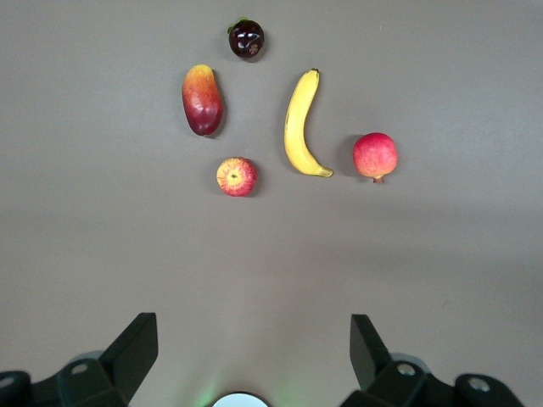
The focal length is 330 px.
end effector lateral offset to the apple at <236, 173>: 0.056 m to the left.
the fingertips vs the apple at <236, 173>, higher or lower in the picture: Lower.
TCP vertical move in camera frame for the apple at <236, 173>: Up.
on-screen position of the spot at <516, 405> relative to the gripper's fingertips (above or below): Below.
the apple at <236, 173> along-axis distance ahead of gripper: 0.417 m.
